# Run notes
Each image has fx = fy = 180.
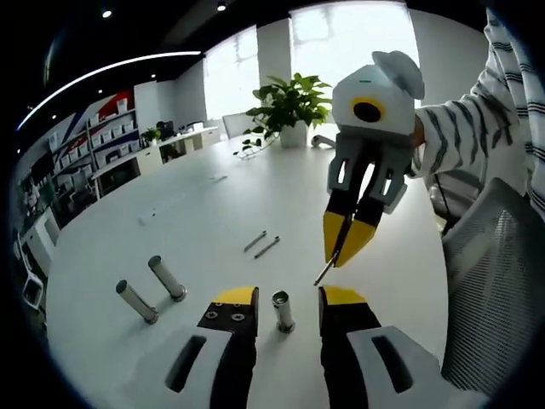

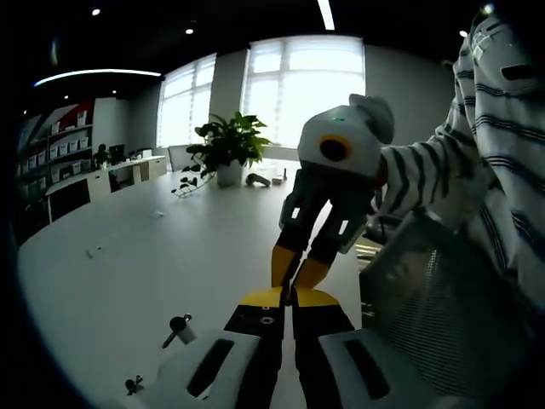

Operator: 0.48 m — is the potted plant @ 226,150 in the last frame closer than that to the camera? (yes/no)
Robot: No.
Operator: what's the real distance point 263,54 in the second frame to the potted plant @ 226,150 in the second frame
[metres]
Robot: They're about 2.45 m apart.
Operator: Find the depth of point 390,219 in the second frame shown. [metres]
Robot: Maybe 1.27 m.
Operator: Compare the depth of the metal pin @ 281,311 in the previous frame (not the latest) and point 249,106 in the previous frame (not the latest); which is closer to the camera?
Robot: The metal pin @ 281,311 in the previous frame (not the latest) is closest.
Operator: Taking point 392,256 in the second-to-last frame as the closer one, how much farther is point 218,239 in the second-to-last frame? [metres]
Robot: Around 0.06 m, I think.
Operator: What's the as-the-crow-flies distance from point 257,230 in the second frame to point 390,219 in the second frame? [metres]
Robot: Around 1.22 m, point to point.
